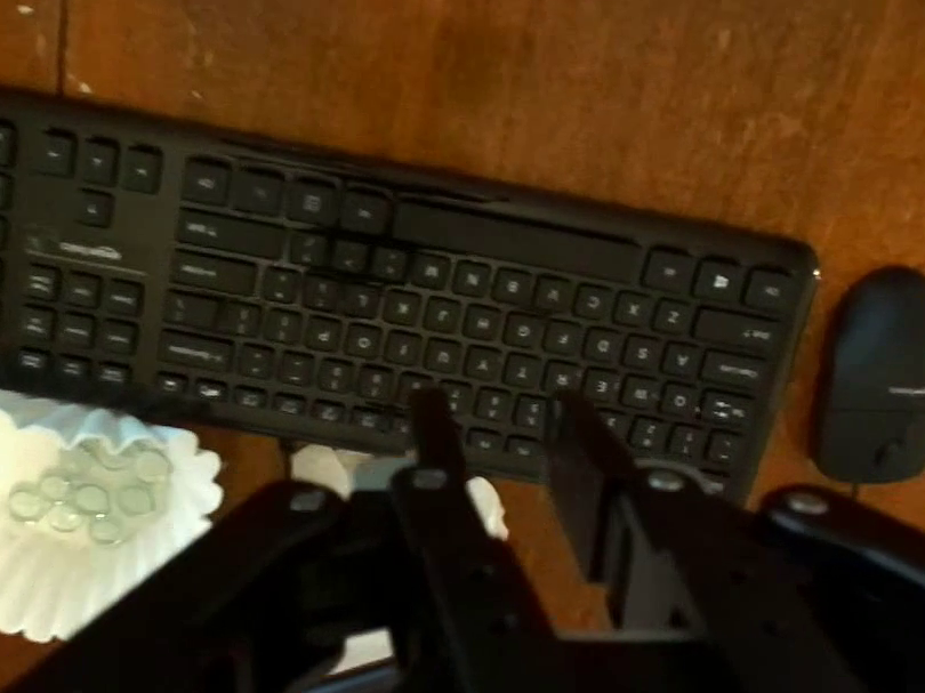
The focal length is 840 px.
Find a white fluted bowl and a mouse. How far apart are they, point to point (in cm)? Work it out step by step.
White fluted bowl: at (65, 505), depth ≈ 43.5 cm
Mouse: at (887, 372), depth ≈ 38.2 cm
Gap in the image plane ≈ 39.8 cm
Depth gap = 43.5 − 38.2 = 5.3 cm
Distance = √(gap in the image plane² + depth gap²) = √(39.8² + 5.3²) = 40.2 cm
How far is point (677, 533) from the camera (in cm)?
11.0
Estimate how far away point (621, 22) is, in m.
0.361
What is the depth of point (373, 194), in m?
0.371
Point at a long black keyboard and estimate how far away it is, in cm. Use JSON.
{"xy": [314, 274], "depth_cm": 38.1}
